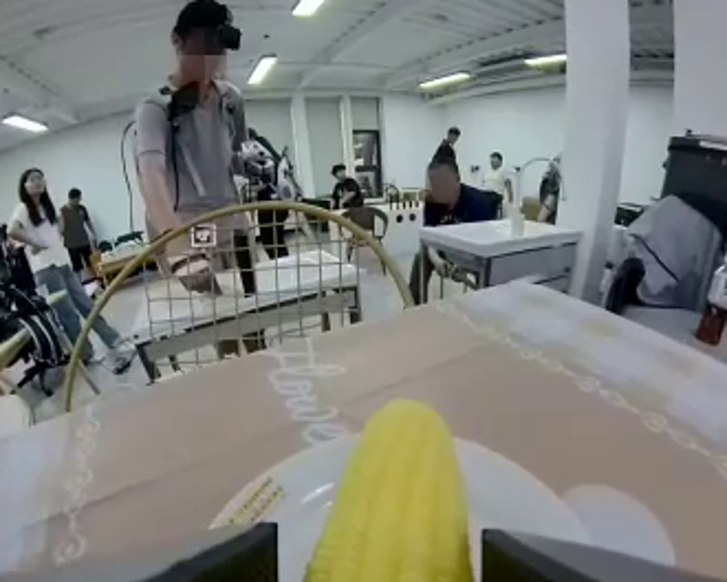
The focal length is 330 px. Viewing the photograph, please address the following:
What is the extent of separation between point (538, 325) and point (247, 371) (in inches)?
9.69

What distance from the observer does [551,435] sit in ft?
0.495

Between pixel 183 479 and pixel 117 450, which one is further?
pixel 117 450

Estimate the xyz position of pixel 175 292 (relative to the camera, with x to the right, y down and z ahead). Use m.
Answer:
(-0.635, -0.016, 1.054)

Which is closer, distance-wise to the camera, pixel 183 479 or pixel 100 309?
pixel 183 479

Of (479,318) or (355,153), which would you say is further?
(355,153)

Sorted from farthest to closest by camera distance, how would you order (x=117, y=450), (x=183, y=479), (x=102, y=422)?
(x=102, y=422) > (x=117, y=450) > (x=183, y=479)

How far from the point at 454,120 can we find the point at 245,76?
3.645 metres

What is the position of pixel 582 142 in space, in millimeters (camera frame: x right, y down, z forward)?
(1036, -765, 1422)

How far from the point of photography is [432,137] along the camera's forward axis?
19.900ft

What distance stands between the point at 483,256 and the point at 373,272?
241.1 centimetres

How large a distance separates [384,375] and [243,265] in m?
0.789

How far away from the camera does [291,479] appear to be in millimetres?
128

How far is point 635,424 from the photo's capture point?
0.485 feet

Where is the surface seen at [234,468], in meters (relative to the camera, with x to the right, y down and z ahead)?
(-0.068, 0.089, 0.148)

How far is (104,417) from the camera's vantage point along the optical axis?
192 millimetres

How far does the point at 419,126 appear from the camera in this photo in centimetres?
593.4

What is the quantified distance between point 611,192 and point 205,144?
1.834 metres

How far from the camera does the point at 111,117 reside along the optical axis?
421.8cm

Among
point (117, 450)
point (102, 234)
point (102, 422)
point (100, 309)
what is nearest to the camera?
point (117, 450)

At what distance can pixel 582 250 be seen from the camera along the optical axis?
1527 mm

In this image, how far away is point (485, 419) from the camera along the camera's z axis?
16.9 centimetres

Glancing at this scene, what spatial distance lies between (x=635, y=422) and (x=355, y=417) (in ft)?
0.553
